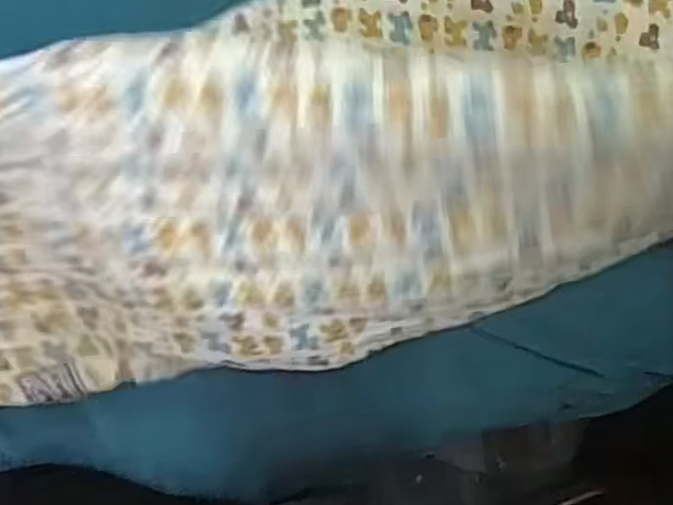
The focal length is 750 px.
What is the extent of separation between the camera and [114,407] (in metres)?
0.47

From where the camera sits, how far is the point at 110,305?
17.01 inches

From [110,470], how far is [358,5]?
0.31 meters

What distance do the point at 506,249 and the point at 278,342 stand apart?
13.7 cm

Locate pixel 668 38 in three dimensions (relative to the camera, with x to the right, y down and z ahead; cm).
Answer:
(17.9, -11.5, 37.9)

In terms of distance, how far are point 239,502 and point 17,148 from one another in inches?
10.25

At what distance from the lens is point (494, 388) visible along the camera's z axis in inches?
18.01

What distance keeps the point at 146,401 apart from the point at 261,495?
3.99 inches

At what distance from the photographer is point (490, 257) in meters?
0.36

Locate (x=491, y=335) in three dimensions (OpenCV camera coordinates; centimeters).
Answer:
(9.4, 5.0, 43.7)

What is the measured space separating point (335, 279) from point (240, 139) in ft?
0.29

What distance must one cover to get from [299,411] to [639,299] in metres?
0.22

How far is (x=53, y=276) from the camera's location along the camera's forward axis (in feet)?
1.43

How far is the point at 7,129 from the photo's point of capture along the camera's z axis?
14.54 inches

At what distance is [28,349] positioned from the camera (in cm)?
45.6

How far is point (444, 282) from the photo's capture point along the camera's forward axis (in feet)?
1.25

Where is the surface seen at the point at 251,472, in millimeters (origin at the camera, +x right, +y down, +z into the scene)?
(-50, 142, 498)

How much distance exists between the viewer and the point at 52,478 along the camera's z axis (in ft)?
1.58
